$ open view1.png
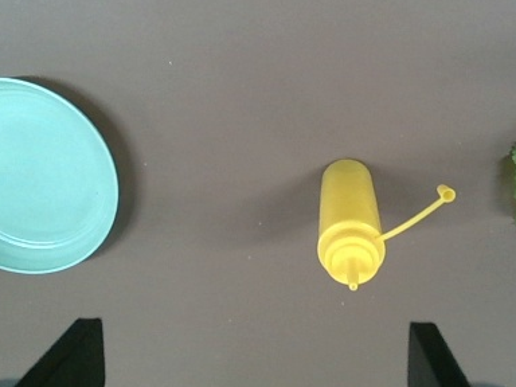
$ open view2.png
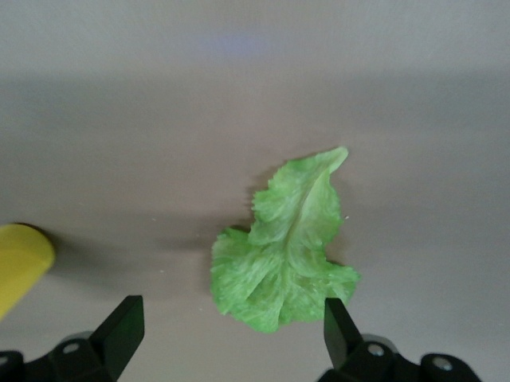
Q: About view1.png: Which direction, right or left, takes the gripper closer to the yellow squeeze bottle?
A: Right.
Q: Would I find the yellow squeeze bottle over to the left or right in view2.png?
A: Left.
